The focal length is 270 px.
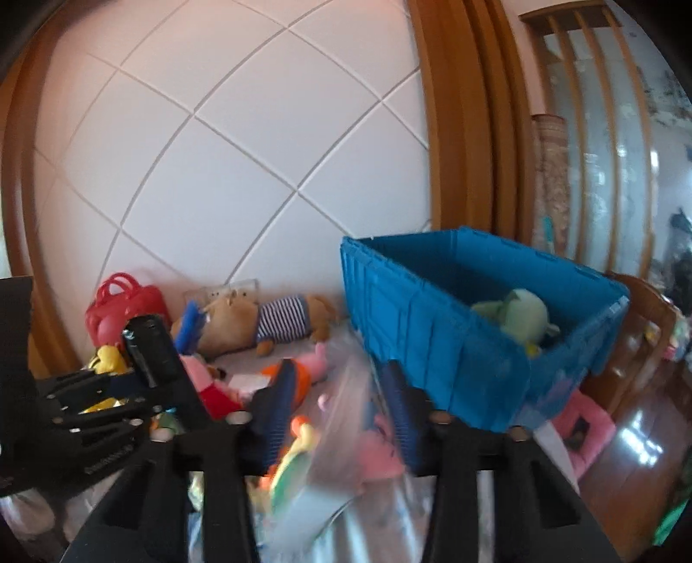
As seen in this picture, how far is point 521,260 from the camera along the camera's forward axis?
1.772ft

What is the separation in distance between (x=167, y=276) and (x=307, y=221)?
48.5 cm

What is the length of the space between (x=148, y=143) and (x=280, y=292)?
2.167 ft

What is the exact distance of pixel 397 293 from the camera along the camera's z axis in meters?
0.40

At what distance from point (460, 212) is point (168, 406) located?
0.90m

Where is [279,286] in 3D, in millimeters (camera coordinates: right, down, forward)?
(-196, -31, 835)

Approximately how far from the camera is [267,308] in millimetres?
740

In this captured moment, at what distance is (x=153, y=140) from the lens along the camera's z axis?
54.9 cm

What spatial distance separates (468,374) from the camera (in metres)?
0.26

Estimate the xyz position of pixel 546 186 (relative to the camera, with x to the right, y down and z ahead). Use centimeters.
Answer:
(91.7, -48.7, 84.6)

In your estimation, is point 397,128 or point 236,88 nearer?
point 236,88

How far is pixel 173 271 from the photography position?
719mm

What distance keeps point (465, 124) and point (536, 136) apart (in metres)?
0.48

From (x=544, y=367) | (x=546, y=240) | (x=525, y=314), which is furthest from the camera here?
(x=546, y=240)

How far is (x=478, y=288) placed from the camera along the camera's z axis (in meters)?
0.70

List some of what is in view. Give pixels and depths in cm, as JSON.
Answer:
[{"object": "green plush", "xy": [519, 316], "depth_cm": 39.6}]

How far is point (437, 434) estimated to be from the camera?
0.07 meters

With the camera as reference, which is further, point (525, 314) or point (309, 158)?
point (309, 158)
